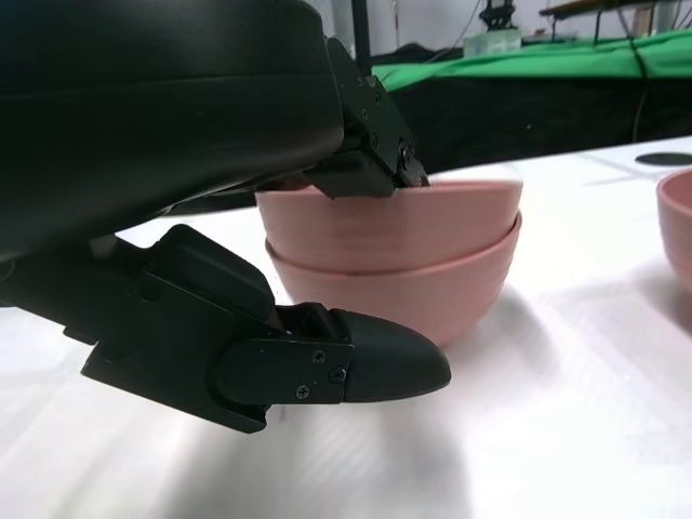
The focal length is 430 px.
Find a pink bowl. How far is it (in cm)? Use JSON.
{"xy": [418, 227], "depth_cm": 14.3}
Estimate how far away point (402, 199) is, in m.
0.138
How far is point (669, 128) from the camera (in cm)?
77.4
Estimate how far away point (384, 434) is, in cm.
16.4
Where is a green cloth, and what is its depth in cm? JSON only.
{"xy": [666, 53], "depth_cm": 73.2}
